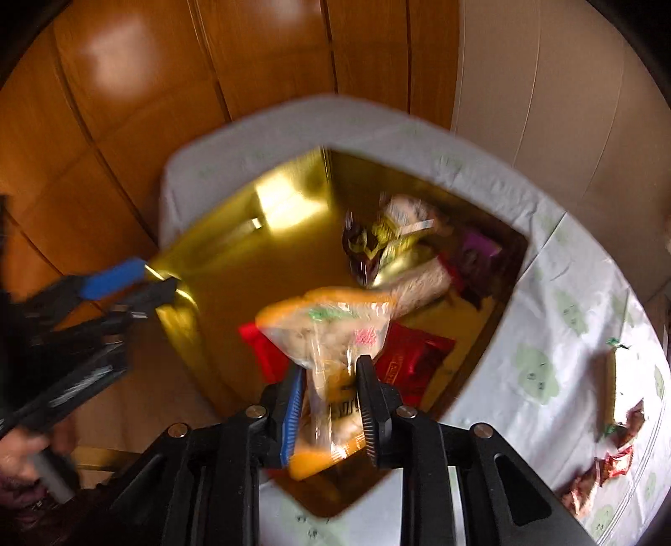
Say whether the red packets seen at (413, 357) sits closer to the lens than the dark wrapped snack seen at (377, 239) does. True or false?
true
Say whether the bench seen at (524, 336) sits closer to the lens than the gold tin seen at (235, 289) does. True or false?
true
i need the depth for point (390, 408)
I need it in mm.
Approximately 81 mm.
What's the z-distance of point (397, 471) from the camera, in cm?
Depth: 14.5 cm.
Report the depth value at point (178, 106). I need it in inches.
Estimated at 18.5 in.
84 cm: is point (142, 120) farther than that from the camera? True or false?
false
